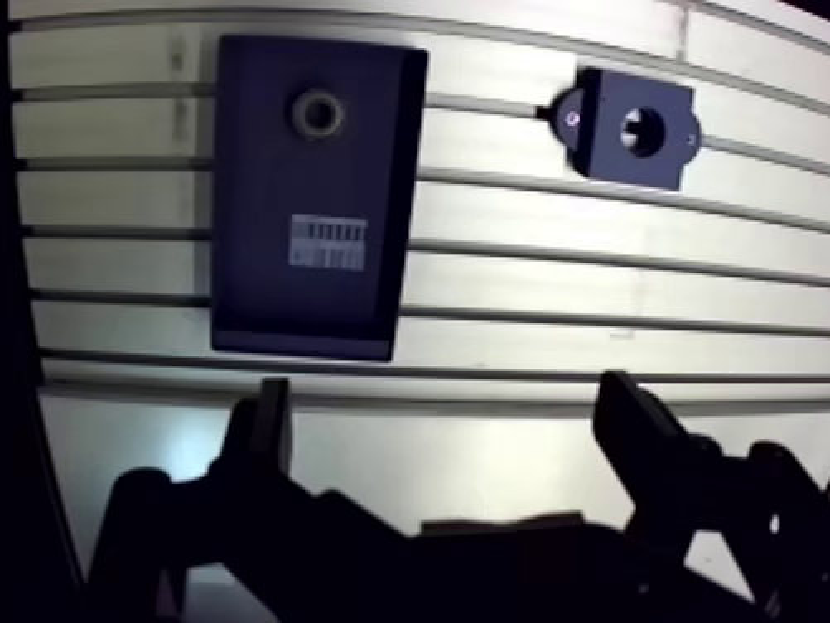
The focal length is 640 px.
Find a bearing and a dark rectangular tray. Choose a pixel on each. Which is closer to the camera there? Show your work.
Bearing: pixel (317, 115), depth ~ 38.8 cm
Dark rectangular tray: pixel (305, 307), depth ~ 44.5 cm
Compare the depths: 38.8 < 44.5
Closer: bearing
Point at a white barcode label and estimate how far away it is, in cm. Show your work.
Pixel: (328, 242)
Opposite edges: (289, 239), (367, 245)
Size in pixels = sqrt((367 - 289)**2 + (245 - 239)**2) = 78 px
Real size ~ 5.2 cm
Depth = focal length * real size / size in pixels = 640 * 5.2 / 78 = 42.7 cm
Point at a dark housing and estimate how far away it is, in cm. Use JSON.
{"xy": [635, 131], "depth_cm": 39.8}
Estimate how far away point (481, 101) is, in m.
0.401
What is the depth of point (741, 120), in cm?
39.2
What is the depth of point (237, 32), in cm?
37.4
